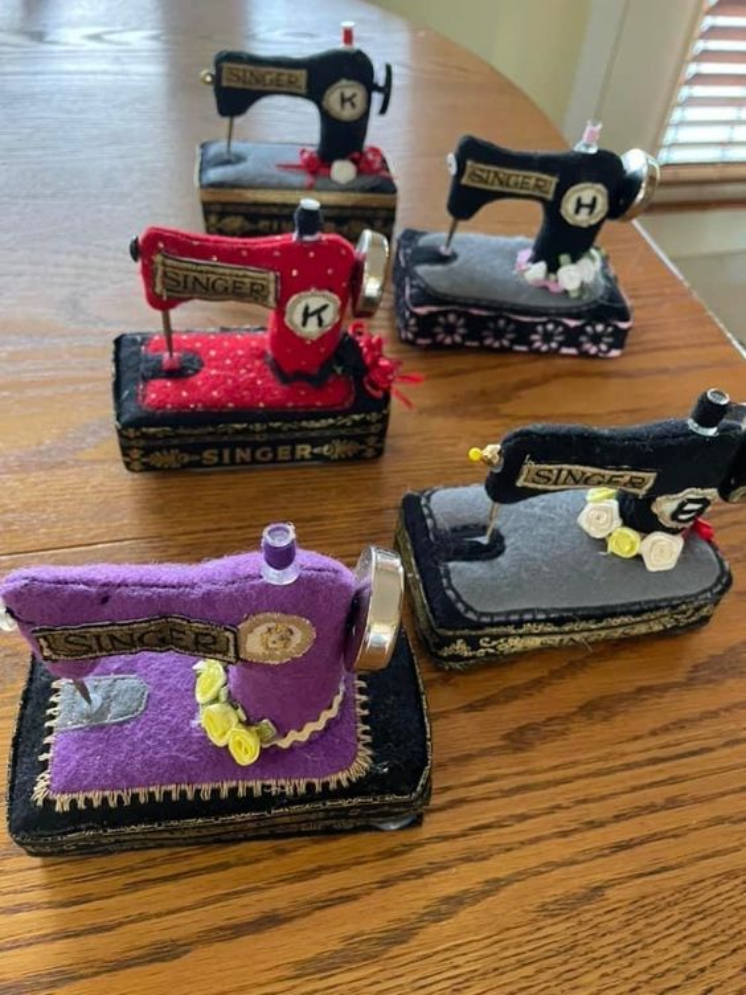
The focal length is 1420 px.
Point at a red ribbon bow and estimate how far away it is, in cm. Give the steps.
Position in the image: (322, 168)
Edge pixels: (278, 167), (384, 162)
Apparent size = sqrt((384 - 278)^2 + (167 - 162)^2) = 106 px
Actual size: about 4.7 cm
Distance = focal length * actual size / apparent size = 1420 * 4.7 / 106 = 63.0 cm
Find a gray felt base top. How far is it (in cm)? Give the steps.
Position in the image: (554, 559)
Edge pixels: (433, 537), (716, 582)
Apparent size = sqrt((716 - 433)^2 + (582 - 537)^2) = 287 px
Actual size: about 9.5 cm
Distance = focal length * actual size / apparent size = 1420 * 9.5 / 287 = 47.0 cm
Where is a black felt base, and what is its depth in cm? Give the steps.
Position in the image: (234, 813)
Edge pixels: (8, 813), (429, 761)
Apparent size = sqrt((429 - 8)^2 + (813 - 761)^2) = 424 px
Actual size: about 12.5 cm
Distance = focal length * actual size / apparent size = 1420 * 12.5 / 424 = 41.9 cm
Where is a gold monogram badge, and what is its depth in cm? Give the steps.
Position in the image: (274, 638)
Edge pixels: (238, 641), (315, 633)
Apparent size = sqrt((315 - 238)^2 + (641 - 633)^2) = 77 px
Actual size: about 2.1 cm
Distance = focal length * actual size / apparent size = 1420 * 2.1 / 77 = 38.7 cm
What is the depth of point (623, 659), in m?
0.48
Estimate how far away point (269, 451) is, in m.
0.52
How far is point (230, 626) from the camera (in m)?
0.39
